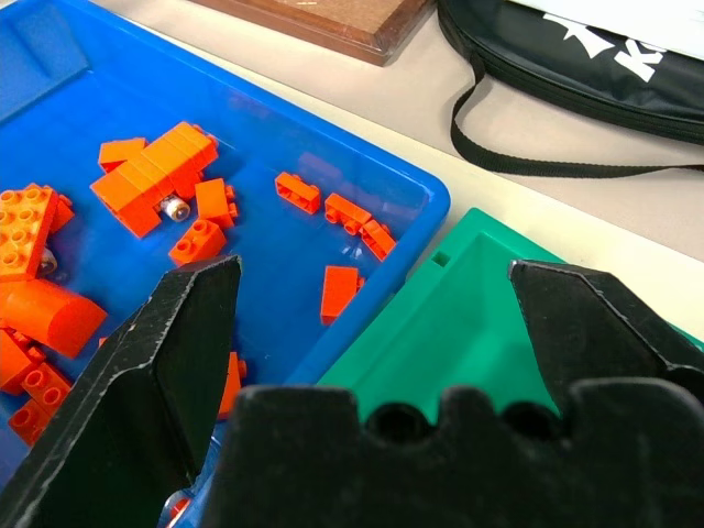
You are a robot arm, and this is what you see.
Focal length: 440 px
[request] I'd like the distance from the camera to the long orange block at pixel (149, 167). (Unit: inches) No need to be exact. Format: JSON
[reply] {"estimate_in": 10}
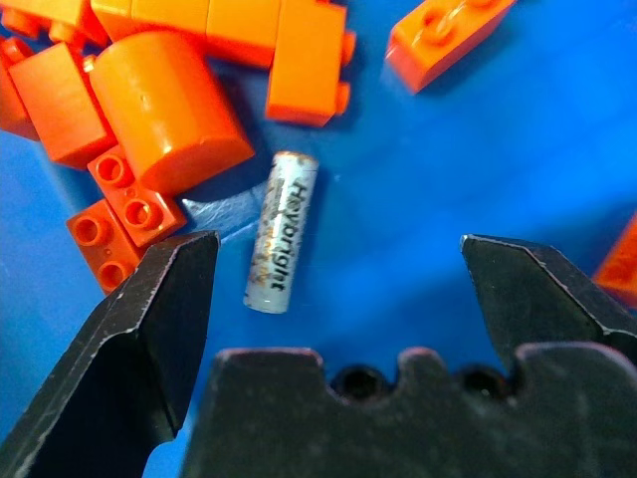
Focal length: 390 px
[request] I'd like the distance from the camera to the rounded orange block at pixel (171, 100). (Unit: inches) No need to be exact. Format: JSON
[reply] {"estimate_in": 4}
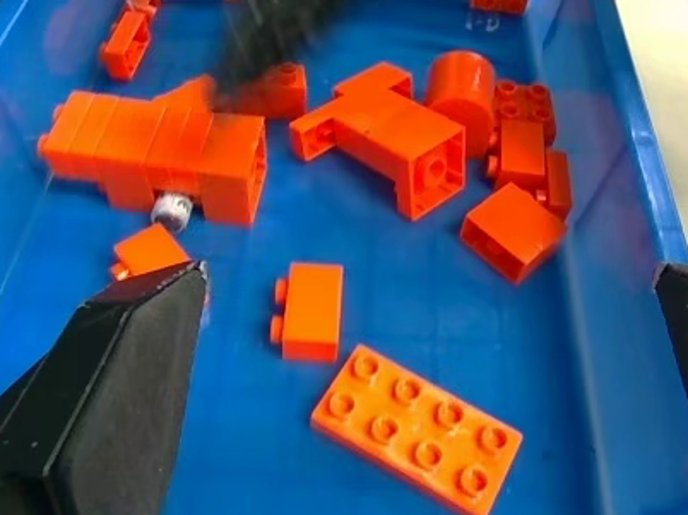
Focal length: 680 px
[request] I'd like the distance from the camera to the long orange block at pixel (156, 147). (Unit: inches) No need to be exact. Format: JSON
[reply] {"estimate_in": 9}
